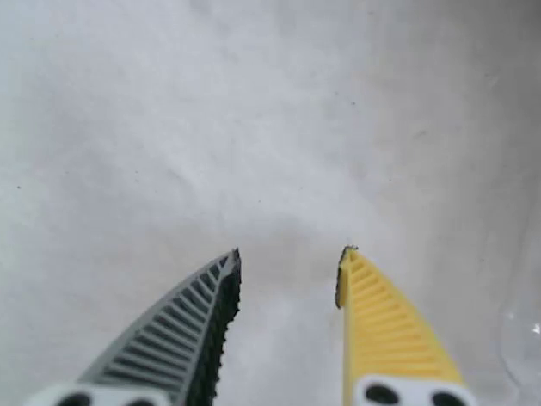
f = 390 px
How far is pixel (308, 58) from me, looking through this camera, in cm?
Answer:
14.8 cm
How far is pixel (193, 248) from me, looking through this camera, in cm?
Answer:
16.1 cm
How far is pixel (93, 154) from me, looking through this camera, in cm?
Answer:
16.8 cm
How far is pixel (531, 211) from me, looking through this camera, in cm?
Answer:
13.5 cm
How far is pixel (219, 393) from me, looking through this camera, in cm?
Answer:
16.2 cm
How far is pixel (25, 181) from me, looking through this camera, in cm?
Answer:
17.5 cm
